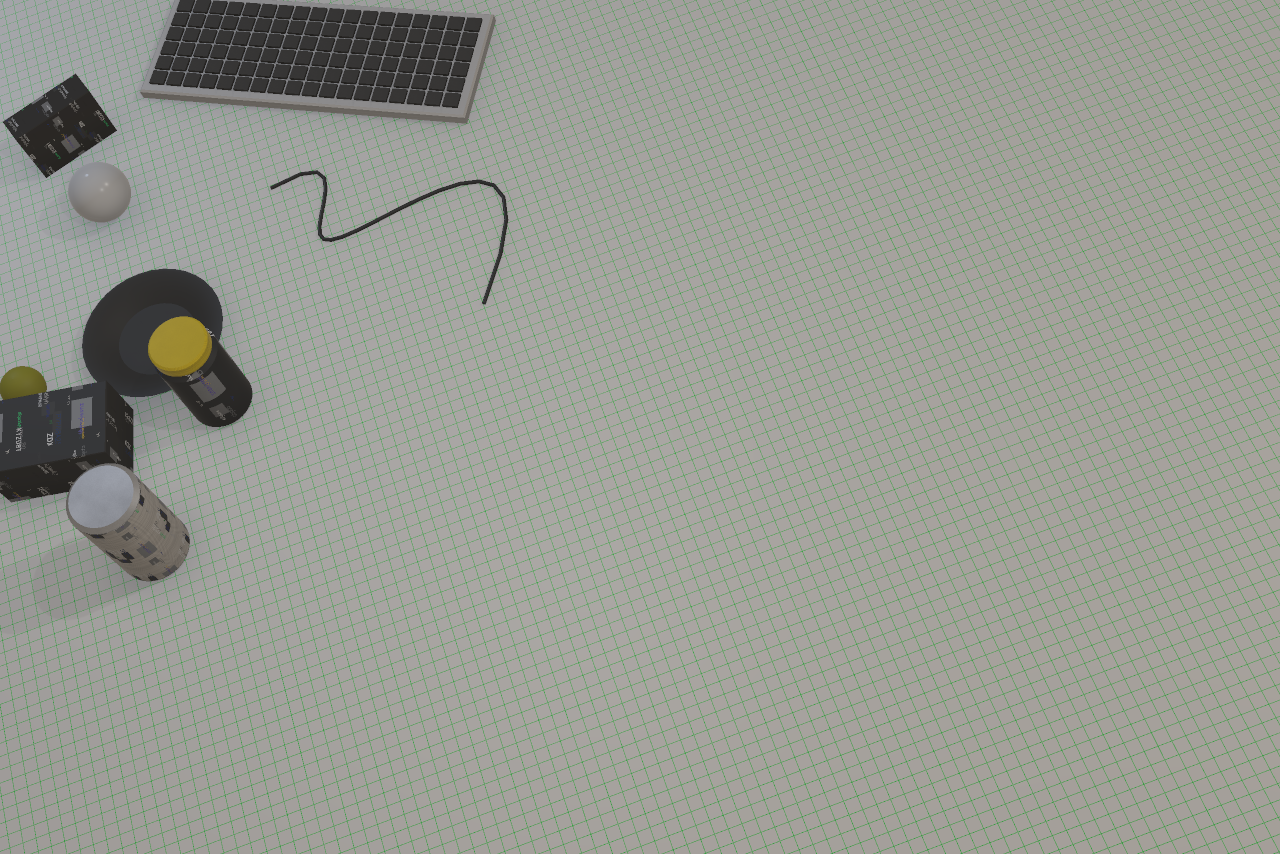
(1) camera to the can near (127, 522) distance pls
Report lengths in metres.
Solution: 1.45
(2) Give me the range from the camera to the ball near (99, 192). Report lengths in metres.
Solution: 1.68
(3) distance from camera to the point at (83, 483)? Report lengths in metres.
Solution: 1.46
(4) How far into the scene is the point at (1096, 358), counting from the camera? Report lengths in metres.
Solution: 1.51
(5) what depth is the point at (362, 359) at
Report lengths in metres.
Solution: 1.62
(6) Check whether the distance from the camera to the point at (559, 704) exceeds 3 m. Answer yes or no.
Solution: no
